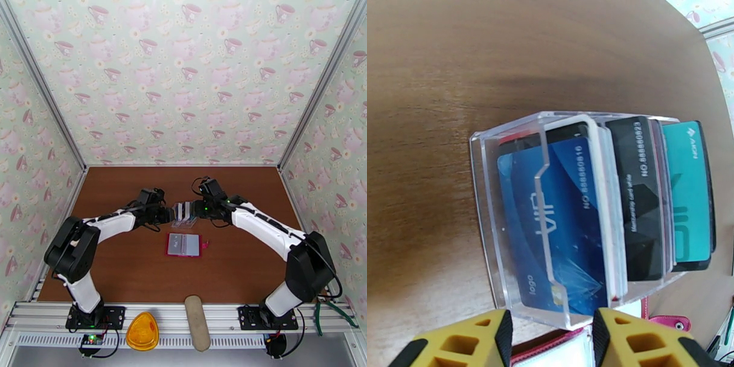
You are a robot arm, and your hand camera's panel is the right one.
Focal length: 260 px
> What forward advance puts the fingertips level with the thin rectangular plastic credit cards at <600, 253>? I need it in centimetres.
Approx. 2.3 cm.
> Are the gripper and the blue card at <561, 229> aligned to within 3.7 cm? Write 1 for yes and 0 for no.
1
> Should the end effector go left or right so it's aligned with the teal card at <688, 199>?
Right, as far as I can tell.
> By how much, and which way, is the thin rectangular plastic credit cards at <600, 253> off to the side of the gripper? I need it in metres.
Around 0.016 m right.
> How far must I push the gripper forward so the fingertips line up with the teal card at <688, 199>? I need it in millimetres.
It's 56 mm.
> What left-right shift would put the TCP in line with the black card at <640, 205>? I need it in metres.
0.037 m right, approximately.
